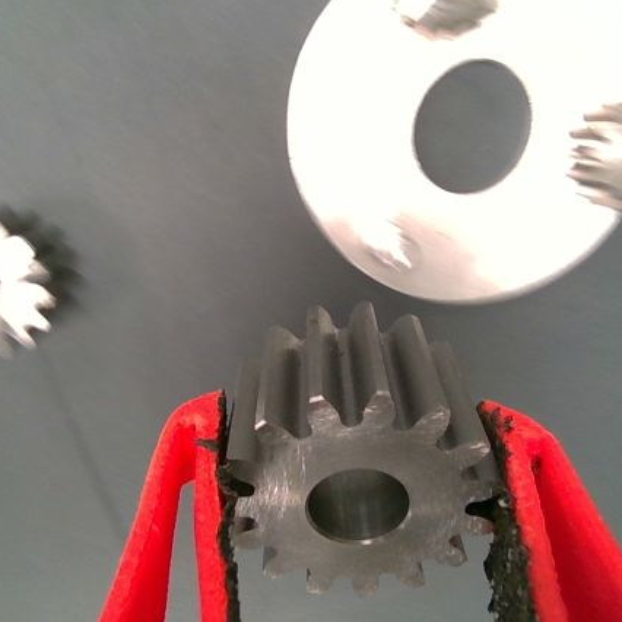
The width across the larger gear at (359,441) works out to 1.4 in.
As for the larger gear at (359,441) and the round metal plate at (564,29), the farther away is the round metal plate.
